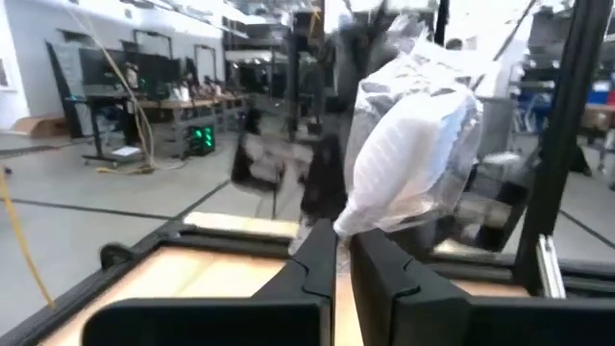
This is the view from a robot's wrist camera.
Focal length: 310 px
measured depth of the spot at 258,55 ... 218.9 inches
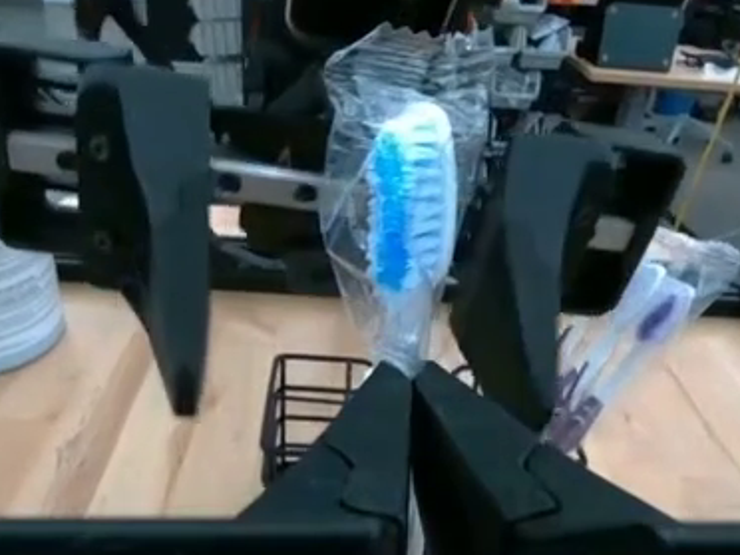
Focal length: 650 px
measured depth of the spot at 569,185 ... 6.0 inches
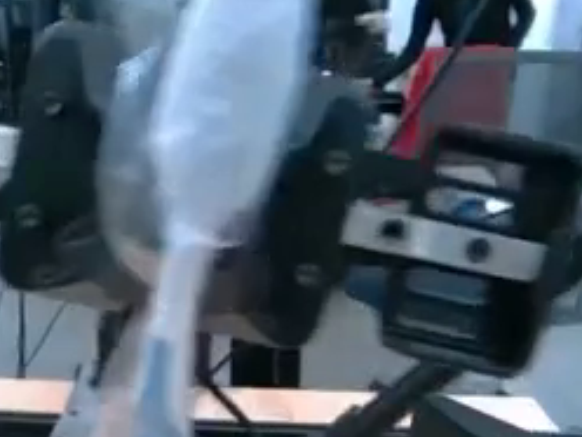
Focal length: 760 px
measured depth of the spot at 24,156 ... 6.2 inches
